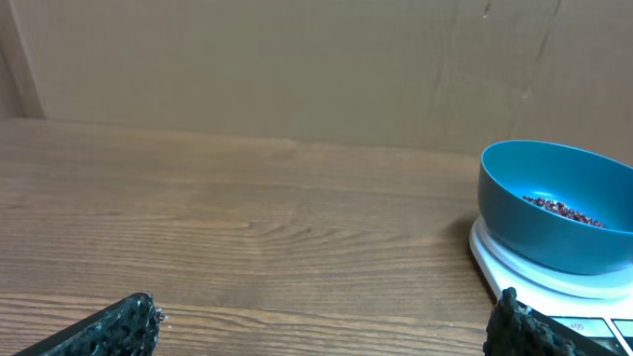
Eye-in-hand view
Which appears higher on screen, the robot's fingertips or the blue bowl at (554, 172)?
The blue bowl at (554, 172).

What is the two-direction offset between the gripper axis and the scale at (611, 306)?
Right 9.5 in / down 5.8 in.

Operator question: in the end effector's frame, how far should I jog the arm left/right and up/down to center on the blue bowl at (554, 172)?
Right 10.1 in / down 3.3 in.

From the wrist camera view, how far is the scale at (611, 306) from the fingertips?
12.6 in.

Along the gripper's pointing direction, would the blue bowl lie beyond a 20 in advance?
No.

